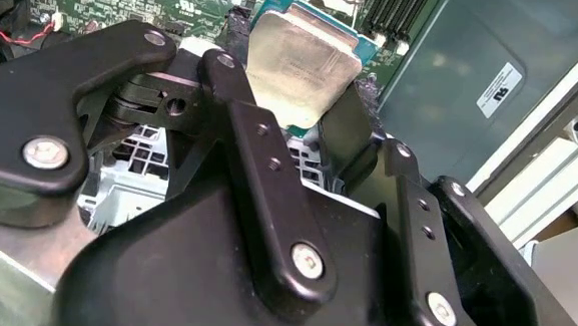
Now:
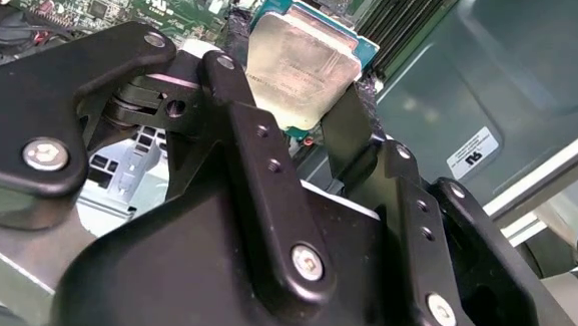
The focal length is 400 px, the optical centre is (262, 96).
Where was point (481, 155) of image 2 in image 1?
[507, 90]
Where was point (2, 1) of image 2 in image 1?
[55, 29]
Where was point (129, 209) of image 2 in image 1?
hidden
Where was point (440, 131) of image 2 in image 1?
[467, 77]
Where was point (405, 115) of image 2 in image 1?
[434, 71]
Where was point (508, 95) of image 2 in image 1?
[525, 28]
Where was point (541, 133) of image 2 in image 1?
[559, 55]
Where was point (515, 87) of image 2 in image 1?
[531, 19]
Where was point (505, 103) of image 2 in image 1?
[523, 36]
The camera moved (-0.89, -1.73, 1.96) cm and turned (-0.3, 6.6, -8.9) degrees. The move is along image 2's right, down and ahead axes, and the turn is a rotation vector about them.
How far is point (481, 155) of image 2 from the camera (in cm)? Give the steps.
Same point in image 1: (507, 90)
Lens distortion: small
With the camera's turn undone = (507, 90) rotated by (0.3, -6.6, 8.9) degrees = (446, 121)
Parallax in x = 446 − 481 = -35 px
Pixels from centre = 446 − 262 = 184 px
Depth = (focal length × move right − pixels from centre × move ahead) ÷ parallax = (400 × (-0.89) − 184 × 1.96) ÷ (-35) = (-356 − 360.64) ÷ (-35) = -716.64 ÷ (-35) = 20.5 cm
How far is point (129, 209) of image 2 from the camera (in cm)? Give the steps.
Same point in image 1: hidden, so can't triangulate
Estimated depth ≈ 29.9 cm
